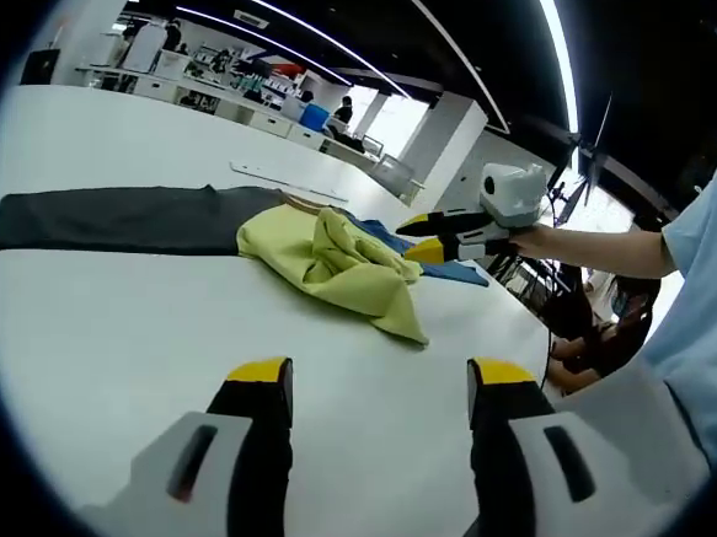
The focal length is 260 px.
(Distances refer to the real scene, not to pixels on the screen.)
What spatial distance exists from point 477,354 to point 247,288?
0.951 feet

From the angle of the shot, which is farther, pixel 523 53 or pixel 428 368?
pixel 523 53

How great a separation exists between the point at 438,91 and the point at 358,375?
539.0 cm

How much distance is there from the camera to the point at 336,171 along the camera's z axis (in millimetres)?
884

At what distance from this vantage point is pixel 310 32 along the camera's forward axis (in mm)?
3619

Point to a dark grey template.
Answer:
(107, 219)

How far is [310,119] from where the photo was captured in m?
2.335

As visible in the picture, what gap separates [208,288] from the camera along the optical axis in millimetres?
187

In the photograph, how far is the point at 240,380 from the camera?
89 millimetres

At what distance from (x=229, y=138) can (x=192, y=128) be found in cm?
11.7

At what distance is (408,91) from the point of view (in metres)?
4.653

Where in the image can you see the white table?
(118, 332)

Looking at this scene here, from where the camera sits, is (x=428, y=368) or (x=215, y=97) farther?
(x=215, y=97)

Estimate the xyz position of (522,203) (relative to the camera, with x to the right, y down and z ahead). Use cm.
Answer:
(19.0, -7.4, 25.2)

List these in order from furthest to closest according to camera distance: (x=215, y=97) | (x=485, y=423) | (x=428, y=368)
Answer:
(x=215, y=97), (x=428, y=368), (x=485, y=423)

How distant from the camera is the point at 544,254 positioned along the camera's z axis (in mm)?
295

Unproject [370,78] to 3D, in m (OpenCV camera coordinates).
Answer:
(0.212, -4.541, 4.983)

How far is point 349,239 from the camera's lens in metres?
0.272

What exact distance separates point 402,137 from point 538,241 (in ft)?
17.933
